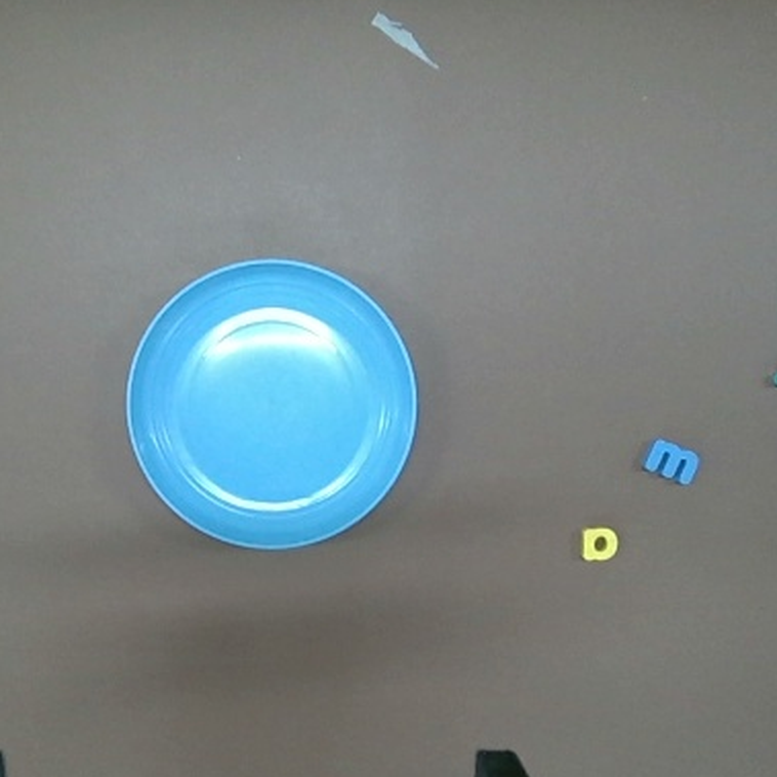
Is the gripper going to be short of the blue plate seen at (271, 382) even after moving 1000mm in the direction it points?
[A] Yes
[B] No
[B]
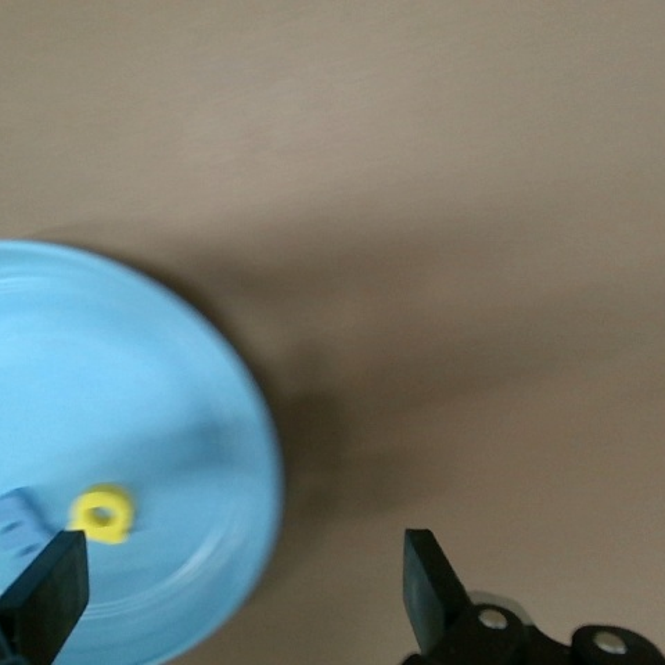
Is the gripper going to be short of the blue plate seen at (38, 370) even after moving 49mm in the direction it points?
[A] Yes
[B] No
[A]
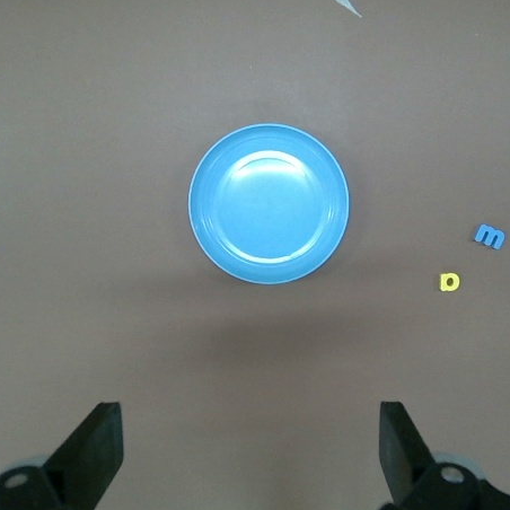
Is the gripper going to be short of the blue plate seen at (267, 195) even after moving 300mm in the direction it points?
[A] No
[B] Yes
[B]
